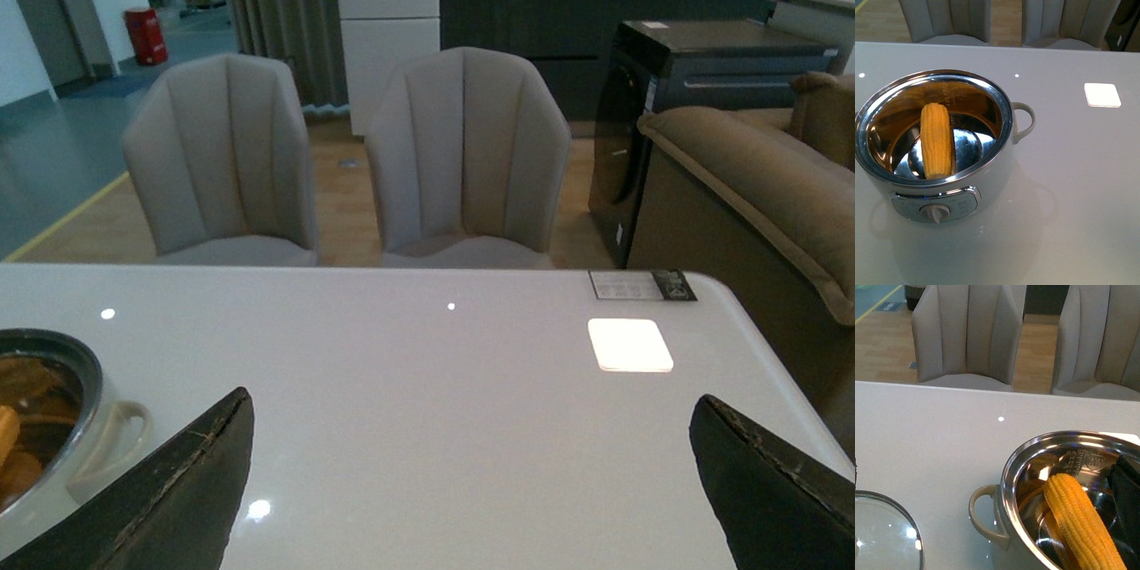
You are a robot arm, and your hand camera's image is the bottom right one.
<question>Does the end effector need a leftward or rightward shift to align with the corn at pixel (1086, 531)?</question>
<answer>right</answer>
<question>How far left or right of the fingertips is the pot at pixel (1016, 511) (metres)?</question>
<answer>right 0.059</answer>
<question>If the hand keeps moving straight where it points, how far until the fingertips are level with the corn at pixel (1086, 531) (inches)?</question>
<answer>6.1</answer>
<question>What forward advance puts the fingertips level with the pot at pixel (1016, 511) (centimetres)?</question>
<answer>14.8</answer>
